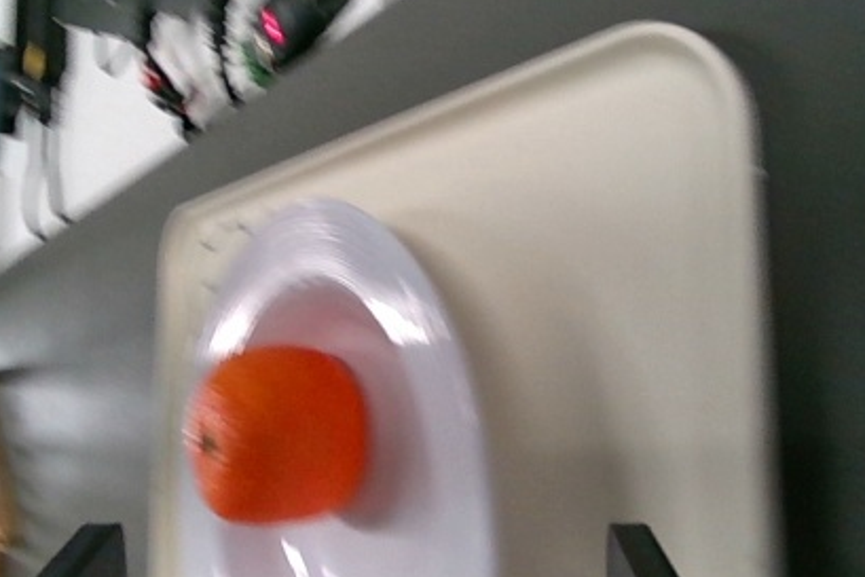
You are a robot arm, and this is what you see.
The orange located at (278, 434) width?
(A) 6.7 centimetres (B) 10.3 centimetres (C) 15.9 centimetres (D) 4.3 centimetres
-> A
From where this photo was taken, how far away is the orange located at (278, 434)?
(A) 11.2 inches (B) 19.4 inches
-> A
